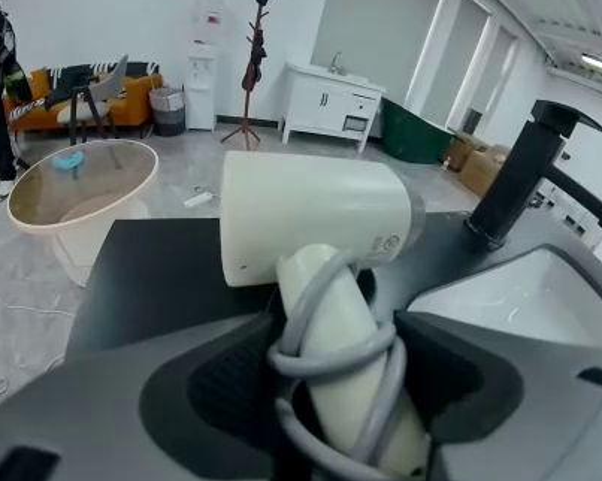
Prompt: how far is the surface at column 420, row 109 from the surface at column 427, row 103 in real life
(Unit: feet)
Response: 0.9

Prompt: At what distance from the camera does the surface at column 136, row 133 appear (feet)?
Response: 5.6

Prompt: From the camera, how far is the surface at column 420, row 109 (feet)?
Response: 8.2

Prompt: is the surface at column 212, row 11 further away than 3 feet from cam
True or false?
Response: true

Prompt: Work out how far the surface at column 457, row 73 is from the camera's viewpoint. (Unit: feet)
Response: 7.4

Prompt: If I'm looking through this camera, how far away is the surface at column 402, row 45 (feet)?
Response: 6.4

